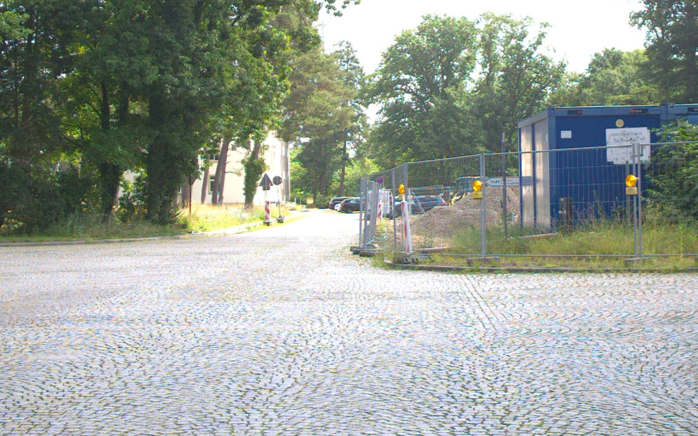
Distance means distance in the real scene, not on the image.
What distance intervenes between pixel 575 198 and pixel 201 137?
3618 cm

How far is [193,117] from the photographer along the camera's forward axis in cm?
6940

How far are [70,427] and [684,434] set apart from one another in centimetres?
390

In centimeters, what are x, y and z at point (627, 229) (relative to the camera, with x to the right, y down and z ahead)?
(522, 21, 2939)

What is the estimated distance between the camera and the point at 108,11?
64.5m

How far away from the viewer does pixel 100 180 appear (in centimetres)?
6553

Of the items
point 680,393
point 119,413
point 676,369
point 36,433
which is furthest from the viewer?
point 676,369

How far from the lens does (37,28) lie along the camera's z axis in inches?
2135

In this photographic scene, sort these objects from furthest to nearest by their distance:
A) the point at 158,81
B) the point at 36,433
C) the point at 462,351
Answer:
the point at 158,81 → the point at 462,351 → the point at 36,433

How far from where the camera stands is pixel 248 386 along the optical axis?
1225 centimetres

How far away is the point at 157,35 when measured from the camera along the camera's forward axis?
61251mm

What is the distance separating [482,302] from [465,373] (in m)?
7.77

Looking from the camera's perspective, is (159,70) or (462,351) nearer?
(462,351)

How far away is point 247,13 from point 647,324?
172 feet

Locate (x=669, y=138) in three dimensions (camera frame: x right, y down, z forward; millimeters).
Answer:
(6517, -1611, 31864)

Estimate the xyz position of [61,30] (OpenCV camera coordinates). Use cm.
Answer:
(-1156, -749, 6306)

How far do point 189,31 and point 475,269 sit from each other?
116 feet

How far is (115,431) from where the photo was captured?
9916 mm

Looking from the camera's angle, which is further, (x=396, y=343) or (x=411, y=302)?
(x=411, y=302)

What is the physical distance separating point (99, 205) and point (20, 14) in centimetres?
841

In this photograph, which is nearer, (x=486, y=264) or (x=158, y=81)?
(x=486, y=264)

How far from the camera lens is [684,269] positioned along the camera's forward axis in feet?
81.2

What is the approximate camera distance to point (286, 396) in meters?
11.6
